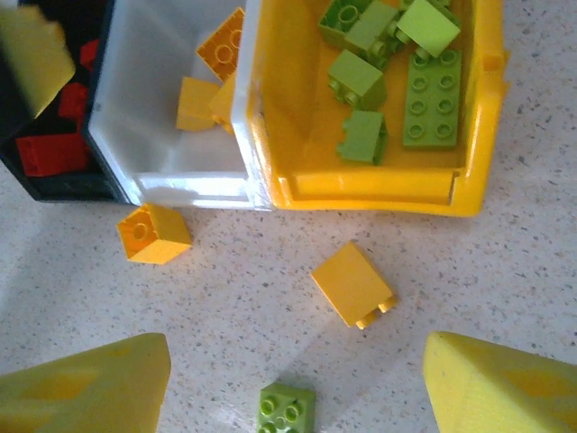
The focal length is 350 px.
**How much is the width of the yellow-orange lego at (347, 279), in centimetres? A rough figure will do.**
4cm

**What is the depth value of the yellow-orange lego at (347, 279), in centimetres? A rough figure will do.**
20cm

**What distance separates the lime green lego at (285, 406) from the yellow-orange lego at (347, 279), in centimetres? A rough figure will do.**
9cm

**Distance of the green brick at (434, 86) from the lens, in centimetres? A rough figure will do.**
22cm

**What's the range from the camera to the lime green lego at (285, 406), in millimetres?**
213mm

